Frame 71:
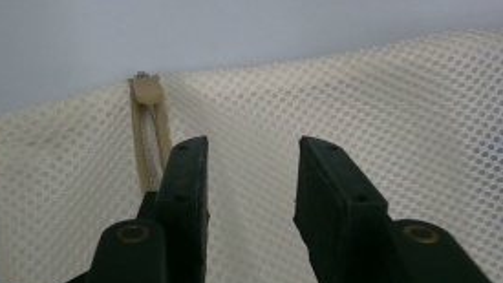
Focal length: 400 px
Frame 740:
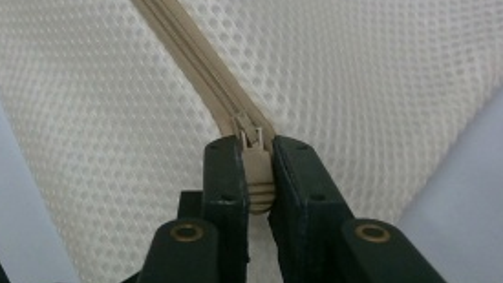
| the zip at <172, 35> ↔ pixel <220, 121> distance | 0.03 m |
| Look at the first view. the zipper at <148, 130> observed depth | 0.17 m |
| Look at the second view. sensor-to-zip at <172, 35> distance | 0.11 m |
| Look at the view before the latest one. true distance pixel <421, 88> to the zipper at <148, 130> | 0.12 m |
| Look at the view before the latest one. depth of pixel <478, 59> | 0.19 m |
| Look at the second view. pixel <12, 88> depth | 0.14 m |
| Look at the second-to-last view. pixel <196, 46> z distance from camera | 0.18 m |
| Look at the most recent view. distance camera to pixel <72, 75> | 0.13 m |
